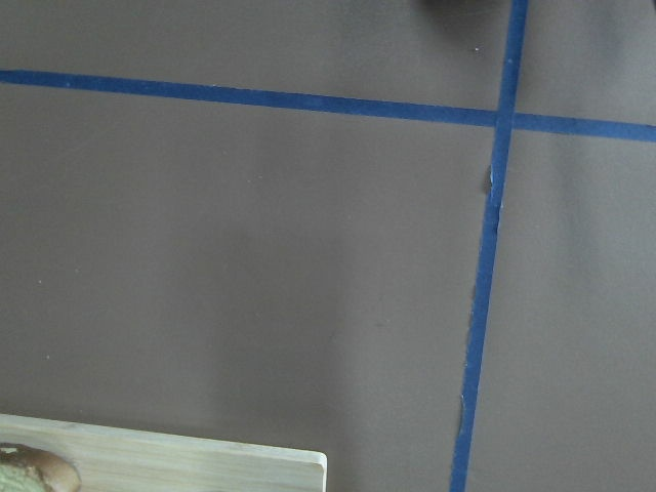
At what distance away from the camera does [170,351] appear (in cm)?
32.6

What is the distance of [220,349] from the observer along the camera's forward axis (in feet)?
1.06

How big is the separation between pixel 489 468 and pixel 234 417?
0.17 metres

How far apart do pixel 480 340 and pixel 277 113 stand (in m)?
0.20

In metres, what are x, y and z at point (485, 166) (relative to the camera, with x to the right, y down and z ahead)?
(0.099, -0.050, 0.302)

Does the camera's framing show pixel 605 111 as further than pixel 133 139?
No

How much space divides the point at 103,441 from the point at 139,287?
0.345 ft

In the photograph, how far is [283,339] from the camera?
0.32 metres

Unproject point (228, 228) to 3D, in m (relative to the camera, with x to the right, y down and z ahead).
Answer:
(-0.068, -0.011, 0.318)

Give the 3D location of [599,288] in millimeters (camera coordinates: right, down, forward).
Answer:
(171, 28, 301)

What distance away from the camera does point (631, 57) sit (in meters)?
0.29

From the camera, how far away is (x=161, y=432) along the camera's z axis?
329 millimetres

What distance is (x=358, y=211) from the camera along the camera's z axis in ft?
1.02

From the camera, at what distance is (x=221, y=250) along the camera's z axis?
0.32m

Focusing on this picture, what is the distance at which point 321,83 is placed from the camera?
30.8cm

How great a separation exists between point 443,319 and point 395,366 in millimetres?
45

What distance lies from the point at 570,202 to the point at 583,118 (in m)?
0.05

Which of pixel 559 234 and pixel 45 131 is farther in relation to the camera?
pixel 45 131

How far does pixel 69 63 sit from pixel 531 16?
1.000 feet

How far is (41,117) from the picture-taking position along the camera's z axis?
325 mm
